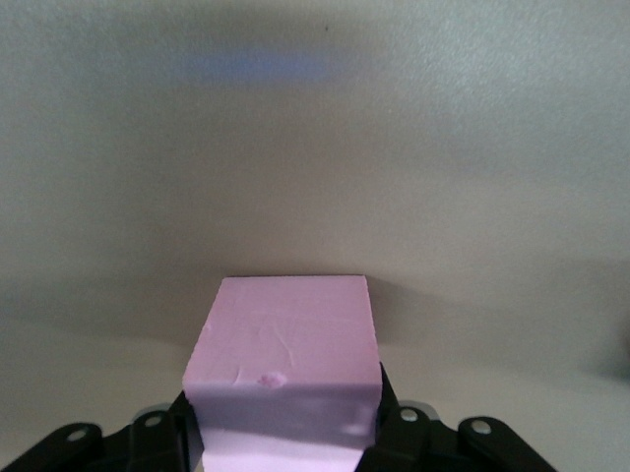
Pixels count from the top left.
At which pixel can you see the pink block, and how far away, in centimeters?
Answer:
(285, 344), 13.0 cm
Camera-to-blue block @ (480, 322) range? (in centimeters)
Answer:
Blue block not found
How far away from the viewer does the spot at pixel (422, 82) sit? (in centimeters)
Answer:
Approximately 12.8 cm
